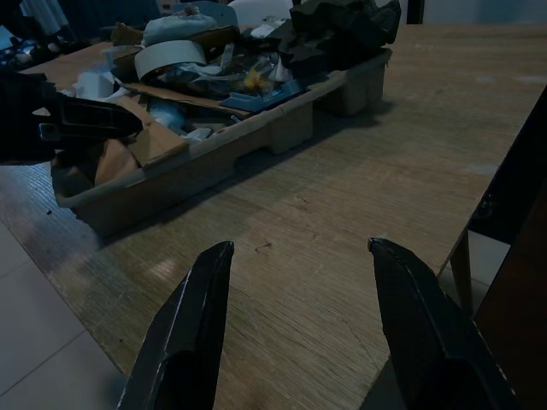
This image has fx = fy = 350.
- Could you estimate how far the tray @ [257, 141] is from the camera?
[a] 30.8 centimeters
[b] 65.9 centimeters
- a
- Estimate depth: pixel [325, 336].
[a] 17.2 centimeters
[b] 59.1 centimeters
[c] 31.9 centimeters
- a
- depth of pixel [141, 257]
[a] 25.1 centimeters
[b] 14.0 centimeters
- a
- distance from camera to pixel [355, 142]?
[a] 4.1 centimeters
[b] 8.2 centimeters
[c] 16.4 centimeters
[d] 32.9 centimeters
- d
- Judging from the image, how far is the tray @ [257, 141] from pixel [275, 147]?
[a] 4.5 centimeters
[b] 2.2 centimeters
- b
